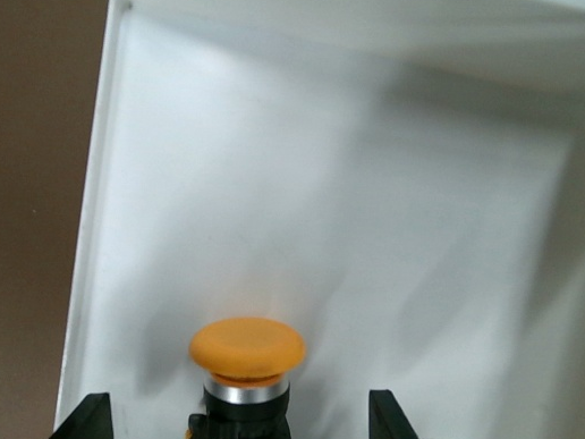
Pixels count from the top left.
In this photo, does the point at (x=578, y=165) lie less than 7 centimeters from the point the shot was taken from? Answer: No.
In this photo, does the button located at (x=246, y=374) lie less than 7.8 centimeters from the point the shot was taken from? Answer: No.
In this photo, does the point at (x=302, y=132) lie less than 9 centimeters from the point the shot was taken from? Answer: No.
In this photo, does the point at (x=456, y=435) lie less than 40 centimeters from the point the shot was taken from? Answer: Yes.
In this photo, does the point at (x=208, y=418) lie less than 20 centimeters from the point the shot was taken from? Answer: Yes.
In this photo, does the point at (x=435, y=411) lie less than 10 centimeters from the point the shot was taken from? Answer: No.
